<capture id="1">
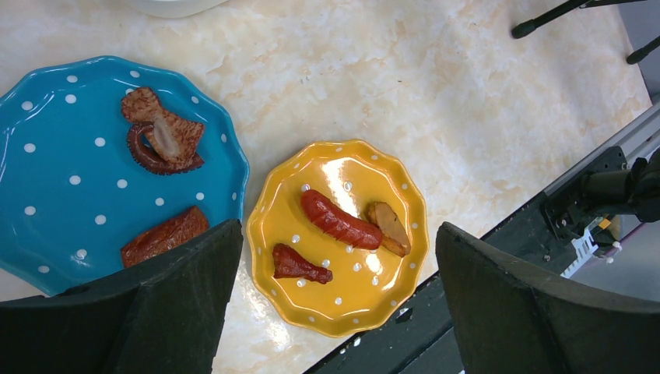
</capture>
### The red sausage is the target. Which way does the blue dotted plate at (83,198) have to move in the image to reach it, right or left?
Right

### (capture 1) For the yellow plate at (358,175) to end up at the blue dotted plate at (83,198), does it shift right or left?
Left

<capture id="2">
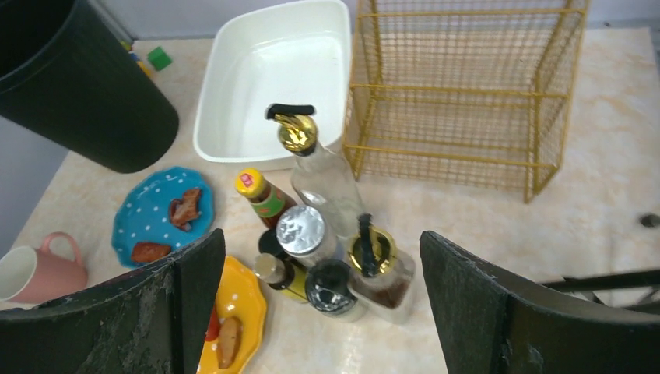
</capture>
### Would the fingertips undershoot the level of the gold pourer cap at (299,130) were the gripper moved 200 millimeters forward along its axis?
Nope

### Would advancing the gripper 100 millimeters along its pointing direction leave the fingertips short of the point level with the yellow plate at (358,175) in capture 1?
Yep

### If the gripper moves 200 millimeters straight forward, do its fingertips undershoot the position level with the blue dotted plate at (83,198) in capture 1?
Nope

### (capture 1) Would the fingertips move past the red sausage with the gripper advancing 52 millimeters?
Nope

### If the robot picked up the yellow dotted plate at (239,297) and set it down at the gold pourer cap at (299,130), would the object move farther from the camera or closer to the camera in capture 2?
Closer

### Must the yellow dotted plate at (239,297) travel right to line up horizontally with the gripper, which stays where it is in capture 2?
Yep

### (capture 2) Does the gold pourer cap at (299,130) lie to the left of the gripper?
Yep

